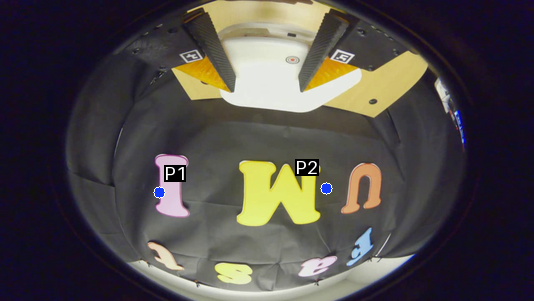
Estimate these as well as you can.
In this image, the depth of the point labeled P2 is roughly 53.3 cm.
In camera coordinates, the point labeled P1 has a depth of 39.5 cm.
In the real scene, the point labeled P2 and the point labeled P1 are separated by 75.0 cm, point to point.
